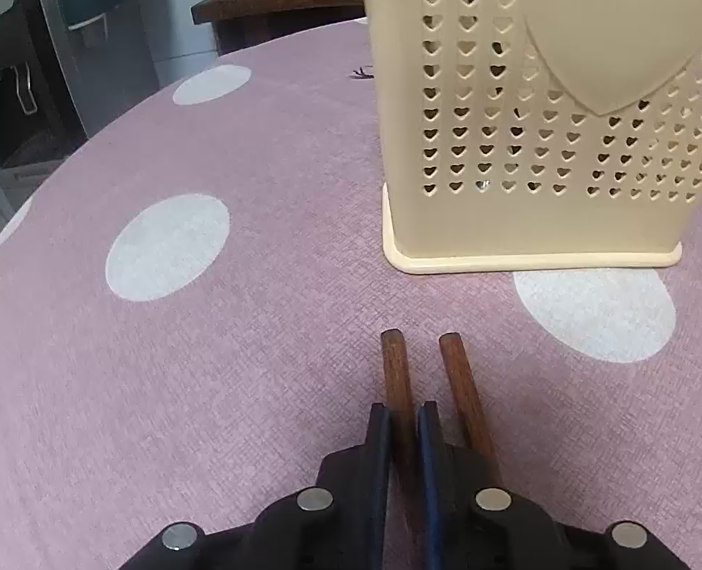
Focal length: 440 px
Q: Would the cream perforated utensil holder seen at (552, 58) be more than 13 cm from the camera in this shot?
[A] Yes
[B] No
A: B
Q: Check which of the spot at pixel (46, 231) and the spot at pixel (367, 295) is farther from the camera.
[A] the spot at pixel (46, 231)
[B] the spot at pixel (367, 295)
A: A
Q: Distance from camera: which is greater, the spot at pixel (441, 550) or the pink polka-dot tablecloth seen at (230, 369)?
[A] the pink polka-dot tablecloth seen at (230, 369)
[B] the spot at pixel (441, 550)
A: A
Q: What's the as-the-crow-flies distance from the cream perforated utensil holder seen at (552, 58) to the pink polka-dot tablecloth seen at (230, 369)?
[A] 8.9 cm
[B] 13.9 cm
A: B
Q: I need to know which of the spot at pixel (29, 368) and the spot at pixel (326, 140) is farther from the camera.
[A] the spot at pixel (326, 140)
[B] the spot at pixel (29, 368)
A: A
